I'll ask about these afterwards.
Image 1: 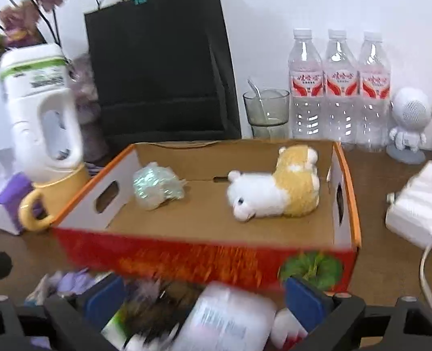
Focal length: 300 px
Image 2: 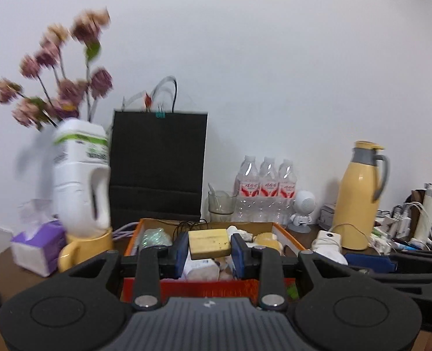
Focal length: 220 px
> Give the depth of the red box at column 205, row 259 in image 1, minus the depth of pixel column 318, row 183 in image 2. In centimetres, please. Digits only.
-44.6
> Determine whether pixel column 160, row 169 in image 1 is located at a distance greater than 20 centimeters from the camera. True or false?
true
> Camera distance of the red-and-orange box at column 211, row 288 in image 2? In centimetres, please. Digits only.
27.8
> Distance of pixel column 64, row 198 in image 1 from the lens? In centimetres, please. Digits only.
42.0
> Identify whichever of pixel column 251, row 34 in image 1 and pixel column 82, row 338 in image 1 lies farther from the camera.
pixel column 251, row 34 in image 1
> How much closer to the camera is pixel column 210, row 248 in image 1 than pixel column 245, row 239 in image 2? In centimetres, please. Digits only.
22.7
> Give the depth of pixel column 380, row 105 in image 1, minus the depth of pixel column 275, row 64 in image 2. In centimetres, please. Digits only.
-15.8
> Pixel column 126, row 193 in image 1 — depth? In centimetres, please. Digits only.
46.1
